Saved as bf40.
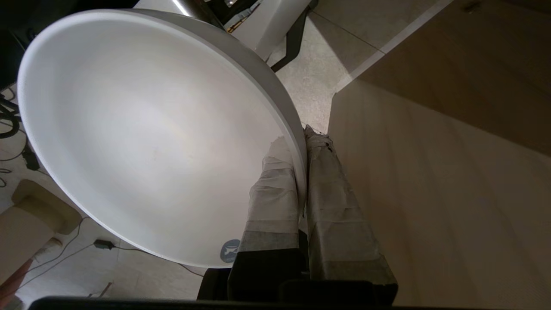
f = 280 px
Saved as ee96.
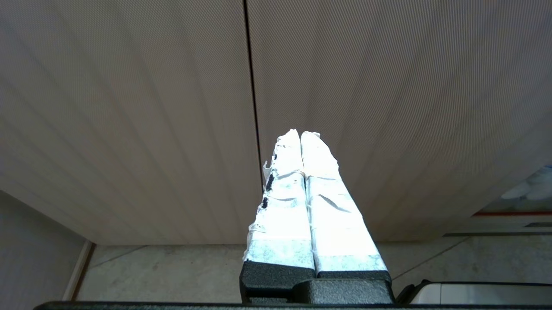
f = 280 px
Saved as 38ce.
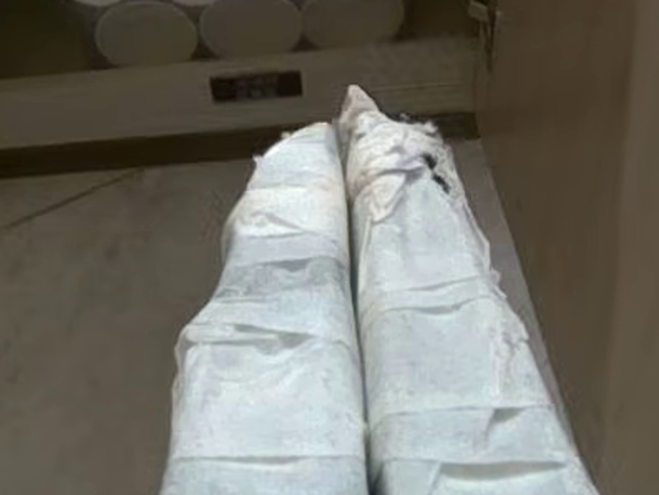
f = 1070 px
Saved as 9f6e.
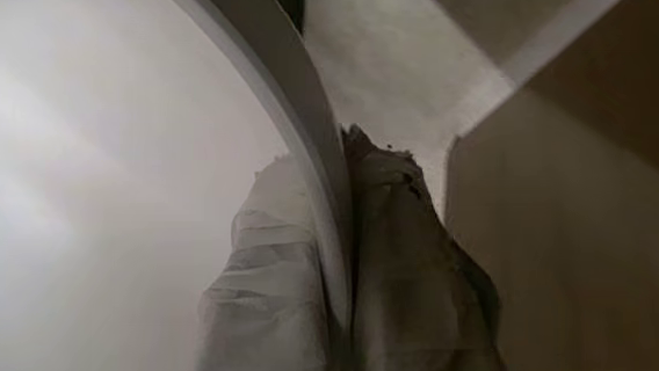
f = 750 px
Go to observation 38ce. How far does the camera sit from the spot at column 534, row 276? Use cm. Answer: 72.2 cm
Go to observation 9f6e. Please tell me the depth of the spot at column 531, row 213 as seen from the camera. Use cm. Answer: 51.3 cm
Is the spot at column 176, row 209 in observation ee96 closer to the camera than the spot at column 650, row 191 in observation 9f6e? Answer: Nope
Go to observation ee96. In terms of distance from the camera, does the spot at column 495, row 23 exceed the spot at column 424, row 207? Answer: Nope
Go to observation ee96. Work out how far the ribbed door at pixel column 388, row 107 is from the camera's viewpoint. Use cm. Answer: 29.1 cm
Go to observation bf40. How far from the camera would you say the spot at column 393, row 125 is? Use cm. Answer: 49.1 cm
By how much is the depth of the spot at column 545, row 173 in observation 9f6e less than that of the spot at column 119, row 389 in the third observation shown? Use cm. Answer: 25.6 cm
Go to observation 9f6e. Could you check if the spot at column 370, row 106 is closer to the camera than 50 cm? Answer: Nope
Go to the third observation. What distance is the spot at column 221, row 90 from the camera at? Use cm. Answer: 81.3 cm
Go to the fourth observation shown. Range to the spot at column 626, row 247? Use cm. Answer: 40.5 cm
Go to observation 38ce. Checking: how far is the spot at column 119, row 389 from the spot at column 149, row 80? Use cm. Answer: 23.4 cm
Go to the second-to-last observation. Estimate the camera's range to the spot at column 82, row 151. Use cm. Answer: 88.9 cm
